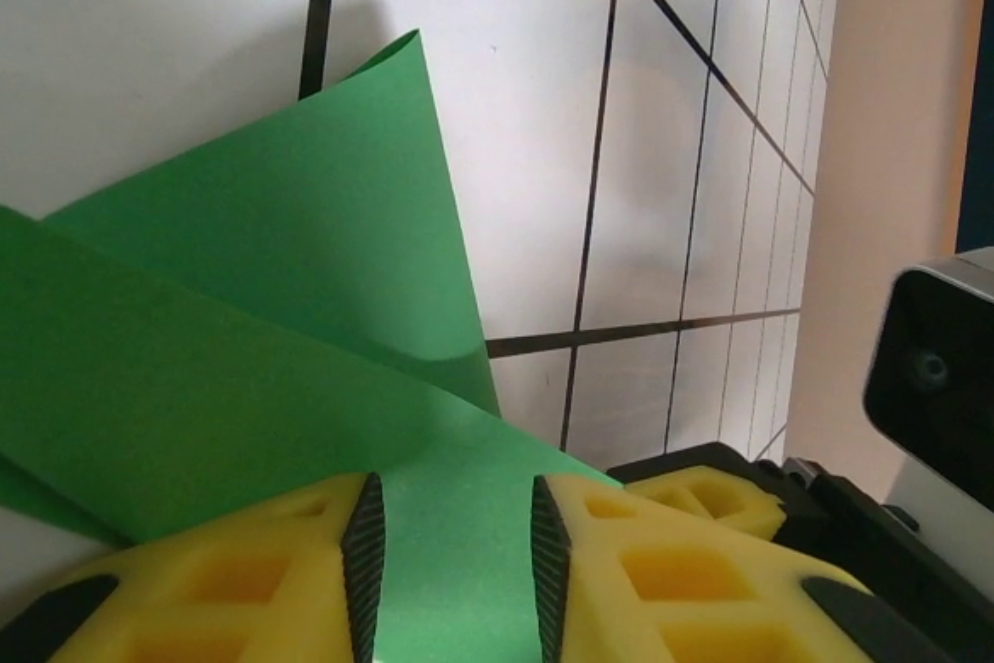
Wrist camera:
Break down the path from the hand to the paper at (247, 340) into its three gripper-frame parts. A rough figure will do.
The fingertips need to go 3 cm left, 3 cm up and 0 cm back.
